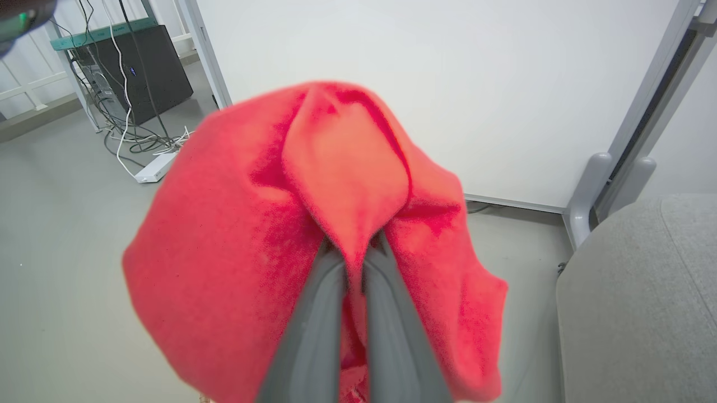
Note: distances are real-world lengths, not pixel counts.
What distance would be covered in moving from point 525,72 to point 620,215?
31.0cm

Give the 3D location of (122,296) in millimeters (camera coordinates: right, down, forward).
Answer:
(-597, 248, 675)

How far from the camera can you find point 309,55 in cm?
64.4

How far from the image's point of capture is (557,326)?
52.7 cm

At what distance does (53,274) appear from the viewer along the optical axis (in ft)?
2.49

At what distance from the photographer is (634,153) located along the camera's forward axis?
530 mm

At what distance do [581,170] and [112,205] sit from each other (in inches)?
58.04

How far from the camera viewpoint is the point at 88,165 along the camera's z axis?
1.27 metres

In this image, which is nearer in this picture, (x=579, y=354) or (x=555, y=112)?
(x=579, y=354)

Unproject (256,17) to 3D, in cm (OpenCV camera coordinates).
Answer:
(-23.3, -43.0, 62.9)

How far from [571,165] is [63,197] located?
5.819ft

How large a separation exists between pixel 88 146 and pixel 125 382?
1535 millimetres

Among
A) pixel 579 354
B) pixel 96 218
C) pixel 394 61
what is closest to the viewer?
pixel 579 354

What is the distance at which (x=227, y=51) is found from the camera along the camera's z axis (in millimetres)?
713

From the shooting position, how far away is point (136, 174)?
1.15m

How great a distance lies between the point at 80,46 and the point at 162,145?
0.66 m

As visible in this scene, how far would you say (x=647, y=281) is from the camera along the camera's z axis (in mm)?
265

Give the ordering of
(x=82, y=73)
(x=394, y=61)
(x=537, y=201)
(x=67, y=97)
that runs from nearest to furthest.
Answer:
(x=394, y=61)
(x=537, y=201)
(x=82, y=73)
(x=67, y=97)

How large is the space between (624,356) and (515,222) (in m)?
0.53

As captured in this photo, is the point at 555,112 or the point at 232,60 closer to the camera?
the point at 555,112

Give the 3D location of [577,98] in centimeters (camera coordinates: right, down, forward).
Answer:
(42.8, -19.6, 50.8)

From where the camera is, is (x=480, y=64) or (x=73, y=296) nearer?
(x=480, y=64)

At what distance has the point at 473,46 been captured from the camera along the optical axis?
1.691 feet
